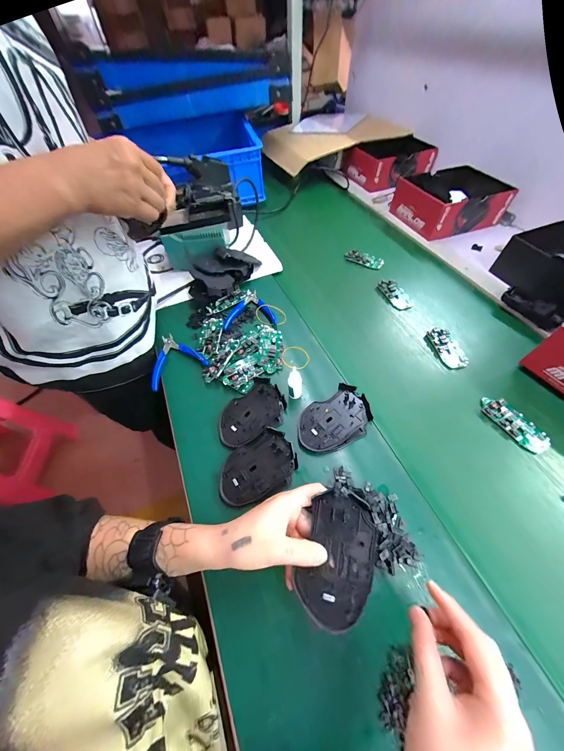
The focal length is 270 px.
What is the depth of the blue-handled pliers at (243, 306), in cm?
56.9
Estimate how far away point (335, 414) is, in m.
0.396
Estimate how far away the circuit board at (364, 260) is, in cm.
66.7
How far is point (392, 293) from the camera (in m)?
0.585
